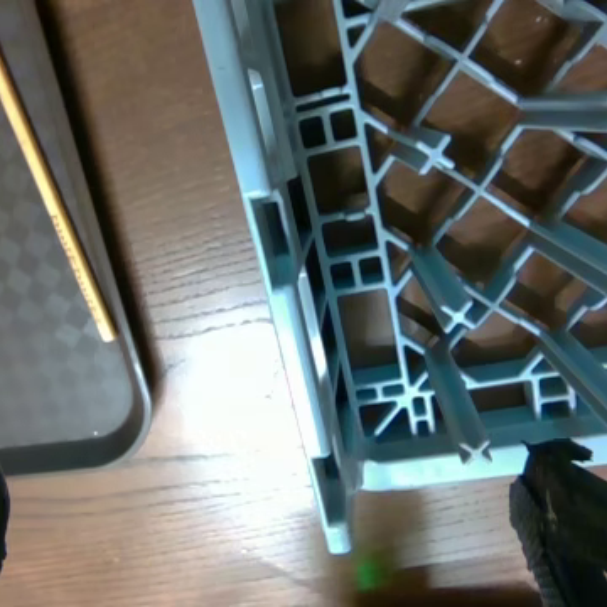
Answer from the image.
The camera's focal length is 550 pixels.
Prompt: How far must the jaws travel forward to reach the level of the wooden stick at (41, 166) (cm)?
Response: About 20.5 cm along the axis.

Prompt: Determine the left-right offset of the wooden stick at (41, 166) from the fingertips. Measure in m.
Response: Just about 0.107 m left.

